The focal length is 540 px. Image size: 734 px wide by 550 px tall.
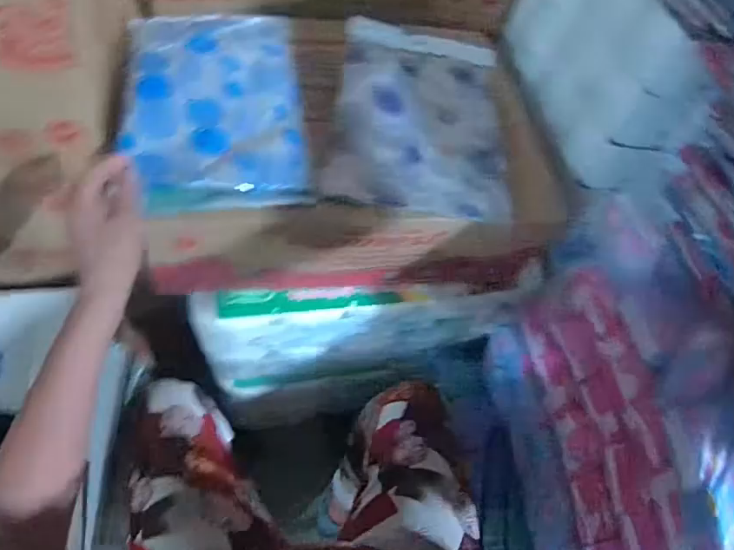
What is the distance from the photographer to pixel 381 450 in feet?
2.171

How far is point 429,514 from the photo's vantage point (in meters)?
0.560

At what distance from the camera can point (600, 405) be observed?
1.862ft

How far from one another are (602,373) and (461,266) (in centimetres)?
22.4

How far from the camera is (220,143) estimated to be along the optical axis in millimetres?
533

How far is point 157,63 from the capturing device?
21.61 inches

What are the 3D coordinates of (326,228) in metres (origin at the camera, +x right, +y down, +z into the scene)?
(-0.042, -0.049, 0.554)

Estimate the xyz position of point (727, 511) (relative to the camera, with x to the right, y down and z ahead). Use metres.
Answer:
(0.347, 0.221, 0.381)

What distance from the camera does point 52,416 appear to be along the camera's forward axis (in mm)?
320

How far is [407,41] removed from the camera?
0.715 meters

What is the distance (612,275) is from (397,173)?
0.893 feet

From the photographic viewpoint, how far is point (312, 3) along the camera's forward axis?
706 mm

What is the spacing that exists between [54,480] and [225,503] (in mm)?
253

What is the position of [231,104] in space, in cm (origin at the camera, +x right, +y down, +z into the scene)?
(-14.7, -18.9, 55.5)

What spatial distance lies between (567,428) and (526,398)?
0.081 m

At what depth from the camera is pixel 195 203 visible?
0.503m
